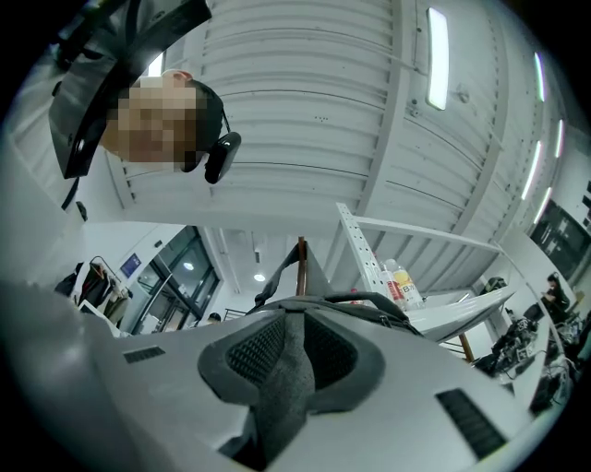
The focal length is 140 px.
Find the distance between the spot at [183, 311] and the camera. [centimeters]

Maybe 342.9 centimeters.

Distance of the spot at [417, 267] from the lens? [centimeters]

72.0 centimeters or so.

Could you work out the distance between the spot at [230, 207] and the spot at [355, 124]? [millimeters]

The distance is about 1544 millimeters.

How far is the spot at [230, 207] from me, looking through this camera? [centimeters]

146.7 centimeters.

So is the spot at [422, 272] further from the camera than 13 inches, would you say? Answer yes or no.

Yes.

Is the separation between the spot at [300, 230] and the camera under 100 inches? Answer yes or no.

Yes.

